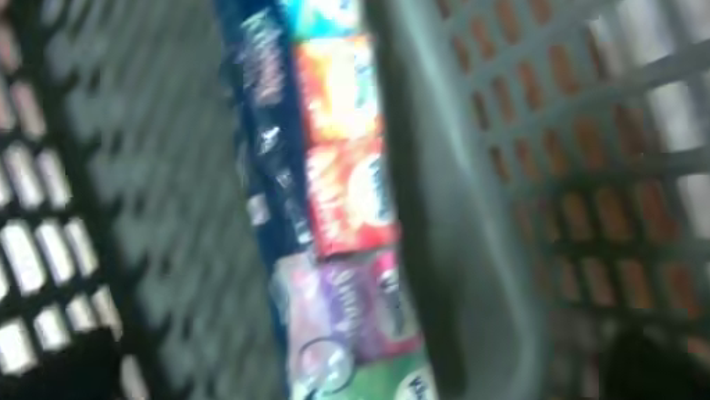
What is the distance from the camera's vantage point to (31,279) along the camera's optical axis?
0.184 metres

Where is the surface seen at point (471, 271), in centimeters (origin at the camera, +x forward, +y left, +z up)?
(29.5, -7.8, -4.7)

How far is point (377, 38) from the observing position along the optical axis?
293 mm

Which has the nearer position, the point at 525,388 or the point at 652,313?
the point at 652,313

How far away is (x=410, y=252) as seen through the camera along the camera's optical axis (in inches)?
11.39

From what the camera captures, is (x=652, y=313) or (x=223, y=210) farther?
(x=223, y=210)

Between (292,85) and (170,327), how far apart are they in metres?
0.152

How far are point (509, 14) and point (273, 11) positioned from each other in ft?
0.395

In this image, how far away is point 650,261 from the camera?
0.197 m

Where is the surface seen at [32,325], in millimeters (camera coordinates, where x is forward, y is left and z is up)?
(175, 122, -48)

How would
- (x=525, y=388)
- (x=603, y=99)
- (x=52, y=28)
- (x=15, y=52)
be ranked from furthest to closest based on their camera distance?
(x=525, y=388), (x=52, y=28), (x=15, y=52), (x=603, y=99)

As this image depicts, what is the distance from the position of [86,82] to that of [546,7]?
0.248m

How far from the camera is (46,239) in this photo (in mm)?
202

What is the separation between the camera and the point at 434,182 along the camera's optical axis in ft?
0.968

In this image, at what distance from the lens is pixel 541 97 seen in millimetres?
230

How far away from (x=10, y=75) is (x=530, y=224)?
285mm

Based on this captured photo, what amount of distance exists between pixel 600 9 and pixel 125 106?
0.816 ft

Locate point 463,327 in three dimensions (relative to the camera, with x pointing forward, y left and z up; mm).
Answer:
(290, -71, -83)

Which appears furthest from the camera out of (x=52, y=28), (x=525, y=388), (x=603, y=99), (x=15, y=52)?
(x=525, y=388)

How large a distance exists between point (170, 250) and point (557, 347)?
9.48 inches

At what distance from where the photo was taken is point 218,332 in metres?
0.263

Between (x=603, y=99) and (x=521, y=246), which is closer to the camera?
(x=603, y=99)

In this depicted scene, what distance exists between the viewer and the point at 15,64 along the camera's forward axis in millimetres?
228
